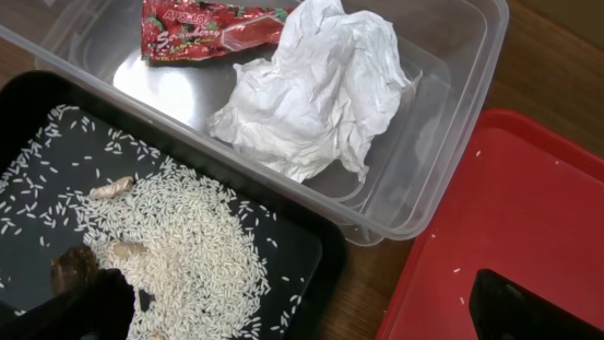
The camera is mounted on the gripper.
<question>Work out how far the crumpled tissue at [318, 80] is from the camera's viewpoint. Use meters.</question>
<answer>0.267 m</answer>
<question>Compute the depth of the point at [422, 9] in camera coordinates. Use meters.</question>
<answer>0.277 m</answer>
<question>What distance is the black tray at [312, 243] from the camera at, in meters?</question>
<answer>0.290 m</answer>
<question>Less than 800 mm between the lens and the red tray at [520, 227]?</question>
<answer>yes</answer>
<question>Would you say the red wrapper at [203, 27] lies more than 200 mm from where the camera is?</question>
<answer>yes</answer>
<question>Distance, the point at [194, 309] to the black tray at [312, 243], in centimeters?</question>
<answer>10.3 cm</answer>
